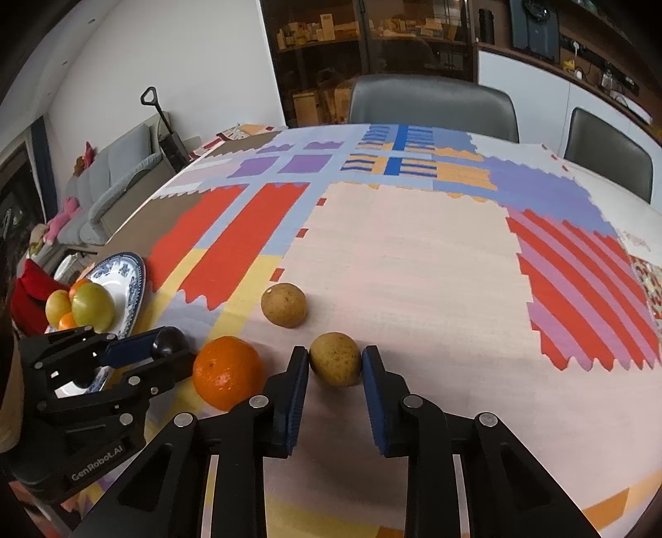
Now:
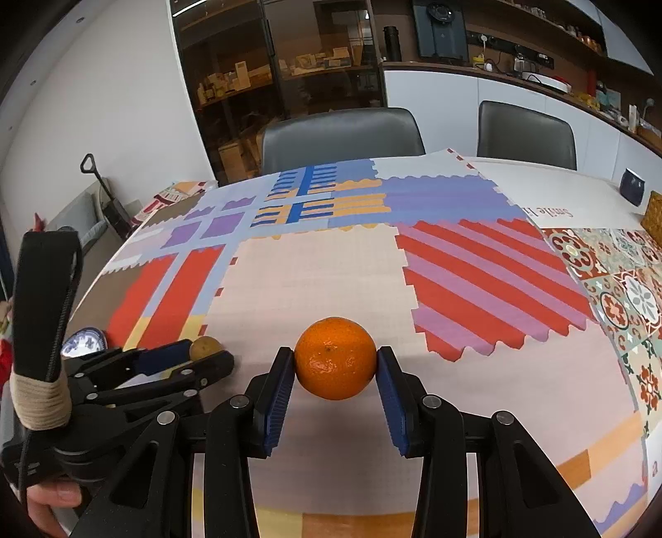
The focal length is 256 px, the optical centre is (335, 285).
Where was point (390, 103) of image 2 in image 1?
[481, 85]
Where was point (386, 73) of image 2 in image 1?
[480, 53]
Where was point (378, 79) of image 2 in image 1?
[468, 59]
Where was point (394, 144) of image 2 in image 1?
[491, 125]
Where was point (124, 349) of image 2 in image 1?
[166, 284]
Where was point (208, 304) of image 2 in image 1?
[287, 245]
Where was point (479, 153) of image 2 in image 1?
[567, 158]
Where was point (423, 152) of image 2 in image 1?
[517, 141]
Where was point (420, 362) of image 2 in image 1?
[534, 365]
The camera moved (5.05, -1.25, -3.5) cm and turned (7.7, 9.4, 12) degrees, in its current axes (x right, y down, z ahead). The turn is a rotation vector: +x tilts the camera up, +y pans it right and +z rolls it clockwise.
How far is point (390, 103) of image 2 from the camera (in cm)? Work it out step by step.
Same point in image 1: (481, 85)
Lens distortion: too large to triangulate
Depth ≈ 76.0 cm
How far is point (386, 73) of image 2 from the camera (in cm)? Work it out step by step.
Same point in image 1: (480, 53)
Lens distortion: too large to triangulate
Depth ≈ 67.0 cm
